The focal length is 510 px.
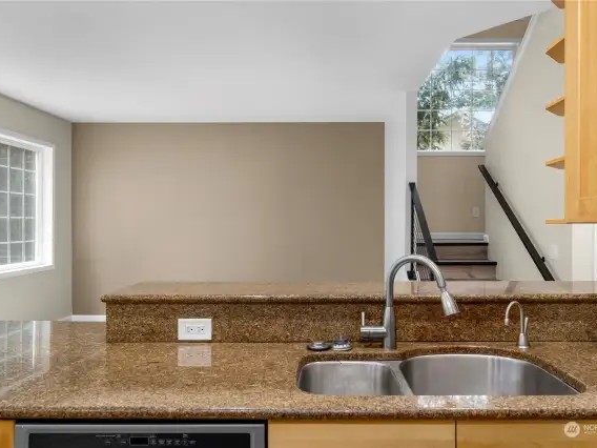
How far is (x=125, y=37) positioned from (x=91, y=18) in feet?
1.08

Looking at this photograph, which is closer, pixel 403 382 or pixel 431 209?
pixel 403 382

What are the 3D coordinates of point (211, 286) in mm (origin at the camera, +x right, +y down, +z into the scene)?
(-335, 242, 1979)

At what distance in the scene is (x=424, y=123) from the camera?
22.3ft

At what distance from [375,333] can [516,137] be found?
4411mm

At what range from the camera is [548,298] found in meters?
1.71

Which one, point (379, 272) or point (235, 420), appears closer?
point (235, 420)

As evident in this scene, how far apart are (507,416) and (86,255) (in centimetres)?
656

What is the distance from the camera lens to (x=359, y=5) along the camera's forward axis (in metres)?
3.11

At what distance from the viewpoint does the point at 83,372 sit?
4.64ft

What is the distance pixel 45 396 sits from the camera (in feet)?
3.99

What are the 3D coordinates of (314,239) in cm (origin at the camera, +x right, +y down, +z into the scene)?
(22, 20, 671)

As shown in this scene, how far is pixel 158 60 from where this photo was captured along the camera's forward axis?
13.4 ft

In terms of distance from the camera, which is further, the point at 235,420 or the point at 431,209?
the point at 431,209

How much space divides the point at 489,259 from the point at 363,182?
1.85m

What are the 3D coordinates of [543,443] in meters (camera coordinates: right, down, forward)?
(0.56, 0.50, 1.16)

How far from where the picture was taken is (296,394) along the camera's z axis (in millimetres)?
1228

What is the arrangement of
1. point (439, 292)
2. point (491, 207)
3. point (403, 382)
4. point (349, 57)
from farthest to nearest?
point (491, 207) > point (349, 57) > point (439, 292) > point (403, 382)

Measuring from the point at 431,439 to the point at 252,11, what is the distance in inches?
109

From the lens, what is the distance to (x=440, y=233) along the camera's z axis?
649 cm

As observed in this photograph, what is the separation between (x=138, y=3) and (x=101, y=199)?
4.24 m

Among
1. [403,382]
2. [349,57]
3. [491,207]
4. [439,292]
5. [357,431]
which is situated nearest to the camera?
[357,431]

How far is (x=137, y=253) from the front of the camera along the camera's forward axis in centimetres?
680
